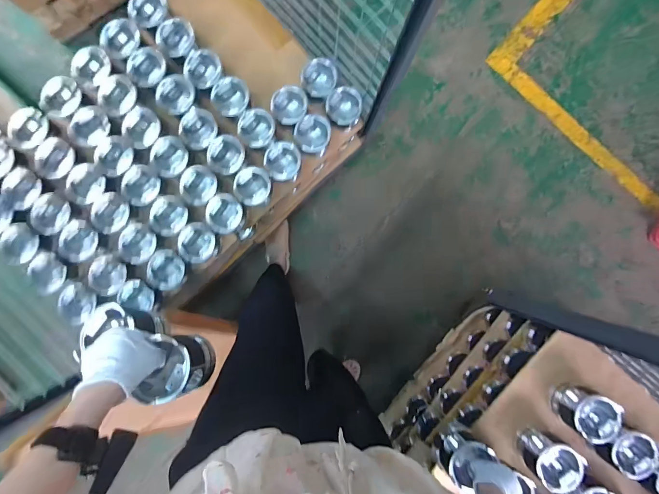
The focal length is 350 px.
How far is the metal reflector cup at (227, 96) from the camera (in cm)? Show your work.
Edges: (230, 76), (230, 117)
True span ≈ 11.5 cm
Apparent span = 117 - 76 = 41 px
Distance from the camera = focal length * true span / apparent span = 350 * 11.5 / 41 = 98.2 cm
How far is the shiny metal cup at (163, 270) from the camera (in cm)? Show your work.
Edges: (166, 249), (166, 292)
True span ≈ 12.1 cm
Apparent span = 292 - 249 = 43 px
Distance from the camera = focal length * true span / apparent span = 350 * 12.1 / 43 = 98.5 cm
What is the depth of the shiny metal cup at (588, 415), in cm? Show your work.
Edges: (554, 390), (618, 435)
True span ≈ 17.7 cm
Apparent span = sqrt((618 - 554)^2 + (435 - 390)^2) = 78 px
Distance from the camera = focal length * true span / apparent span = 350 * 17.7 / 78 = 79.4 cm
